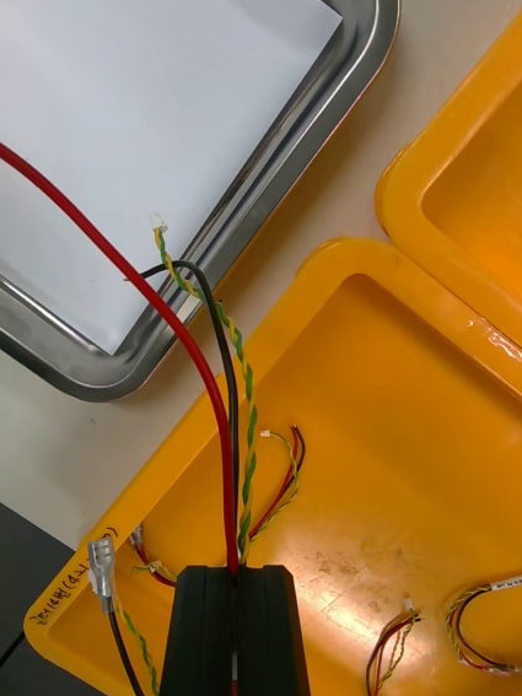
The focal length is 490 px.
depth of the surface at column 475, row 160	9.5 in
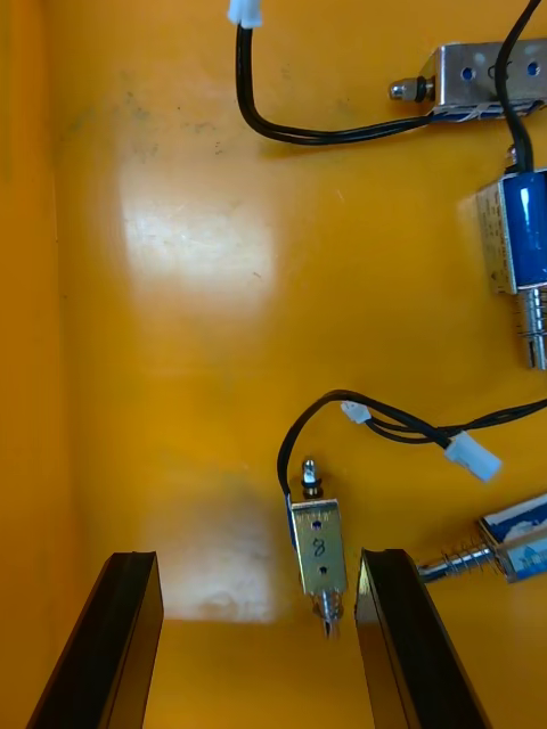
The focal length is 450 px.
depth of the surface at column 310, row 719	6.0 in
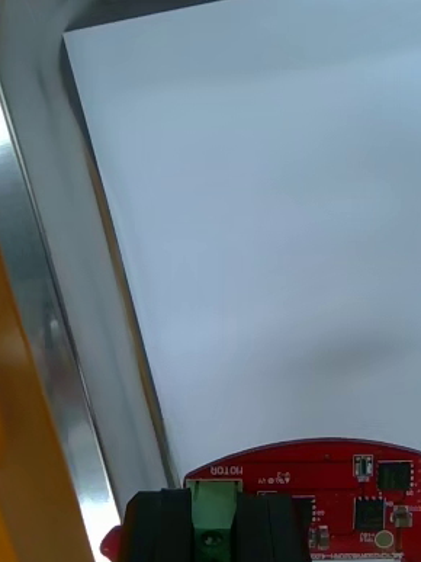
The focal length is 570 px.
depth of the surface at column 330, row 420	7.3 in
